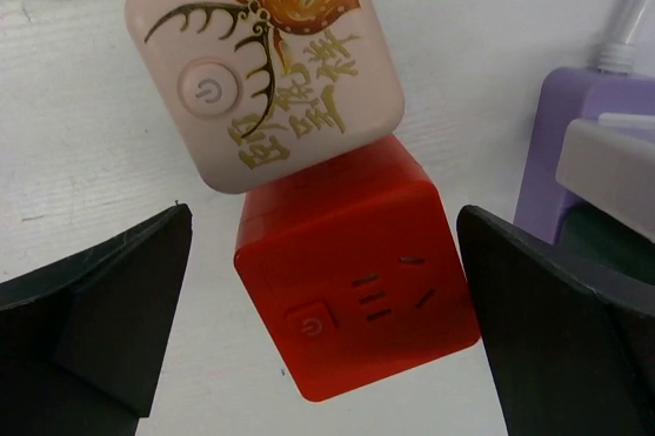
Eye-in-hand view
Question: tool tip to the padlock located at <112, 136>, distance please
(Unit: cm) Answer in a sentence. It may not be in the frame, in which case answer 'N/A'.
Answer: N/A

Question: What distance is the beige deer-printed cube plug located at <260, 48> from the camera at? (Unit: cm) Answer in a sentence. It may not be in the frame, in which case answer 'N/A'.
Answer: The camera is 11 cm from the beige deer-printed cube plug located at <260, 48>.

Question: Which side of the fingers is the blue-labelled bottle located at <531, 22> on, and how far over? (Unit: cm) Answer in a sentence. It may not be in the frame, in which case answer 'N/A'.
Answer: N/A

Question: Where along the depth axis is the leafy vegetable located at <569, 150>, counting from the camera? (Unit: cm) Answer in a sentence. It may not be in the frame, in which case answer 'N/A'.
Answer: N/A

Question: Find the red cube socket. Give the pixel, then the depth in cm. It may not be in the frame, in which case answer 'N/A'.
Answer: <354, 307>, 13 cm

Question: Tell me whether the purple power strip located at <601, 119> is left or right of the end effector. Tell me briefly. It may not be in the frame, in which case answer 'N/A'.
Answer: From what I can see, right.

